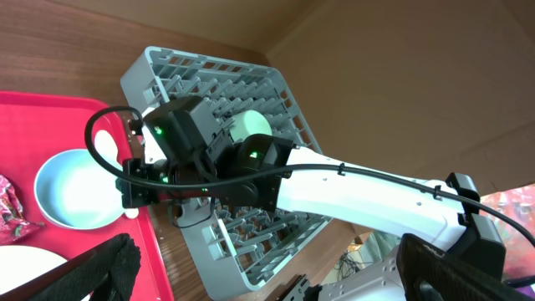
Relative to the red candy wrapper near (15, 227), is a leftward gripper move in the camera view a move toward or away from it?
(A) toward
(B) away from
A

Does the right side of the frame lie nearer to the pale blue bowl near (77, 192) than the left side does?
(A) no
(B) yes
A

If the gripper was sweeping leftward in the camera view to line up with the red candy wrapper and stopped now, which describes its error, stopped short or overshot?
(A) overshot
(B) stopped short
B

A puck slides from the pale blue bowl near (77, 192) horizontally toward the left border of the image. Will it go over the image's central vertical line?
(A) no
(B) yes
A

